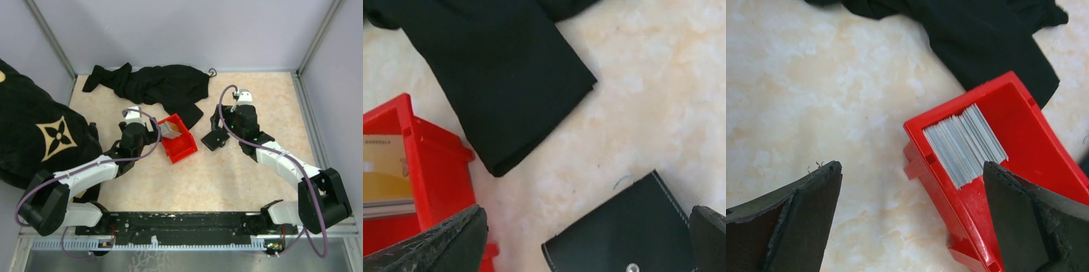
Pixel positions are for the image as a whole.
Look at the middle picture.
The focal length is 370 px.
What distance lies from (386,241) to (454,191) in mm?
87

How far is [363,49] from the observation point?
1.491ft

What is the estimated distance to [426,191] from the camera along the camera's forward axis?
262mm

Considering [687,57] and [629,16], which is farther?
[629,16]

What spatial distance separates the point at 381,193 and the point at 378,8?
0.635ft

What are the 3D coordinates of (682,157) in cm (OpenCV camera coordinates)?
(10.6, 1.6, 27.2)

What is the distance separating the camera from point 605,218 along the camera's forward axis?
264mm

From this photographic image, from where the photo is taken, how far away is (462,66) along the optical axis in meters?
0.36

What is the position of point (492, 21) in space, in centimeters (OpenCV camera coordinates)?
(-4.4, -10.0, 34.2)

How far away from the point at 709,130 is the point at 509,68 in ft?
0.60

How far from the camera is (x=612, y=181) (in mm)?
289

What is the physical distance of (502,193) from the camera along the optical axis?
326mm

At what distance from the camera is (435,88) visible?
1.292ft

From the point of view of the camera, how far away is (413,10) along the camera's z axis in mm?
369

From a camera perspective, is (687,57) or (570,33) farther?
(570,33)

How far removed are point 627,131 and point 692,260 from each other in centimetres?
11.3

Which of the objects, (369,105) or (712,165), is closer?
(712,165)
